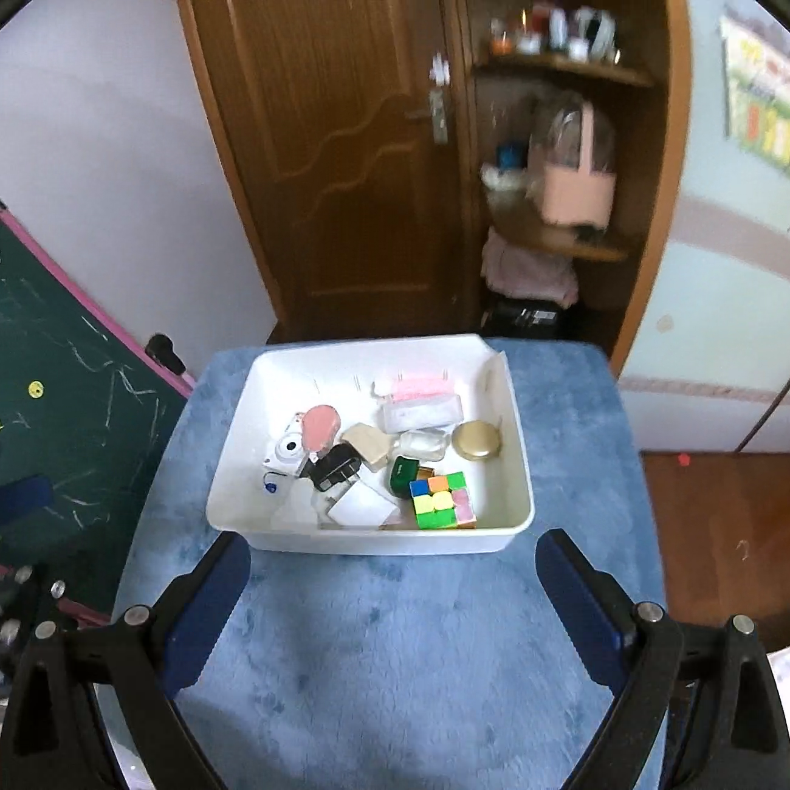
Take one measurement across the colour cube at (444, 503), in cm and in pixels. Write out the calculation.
Actual size ≈ 5.1 cm
Endpoints: (415, 509), (469, 499)
Size in the image = √((469 − 415)² + (509 − 499)²) = 55 px
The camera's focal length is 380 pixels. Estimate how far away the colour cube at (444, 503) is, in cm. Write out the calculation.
Depth = focal length × actual size / size in the image = 380 × 5.1 / 55 = 35.2 cm
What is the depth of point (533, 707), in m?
0.258
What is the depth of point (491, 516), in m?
0.381
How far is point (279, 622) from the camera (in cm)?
33.7
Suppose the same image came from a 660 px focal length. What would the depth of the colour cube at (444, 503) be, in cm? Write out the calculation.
Depth = focal length × actual size / size in the image = 660 × 5.1 / 55 = 61.2 cm
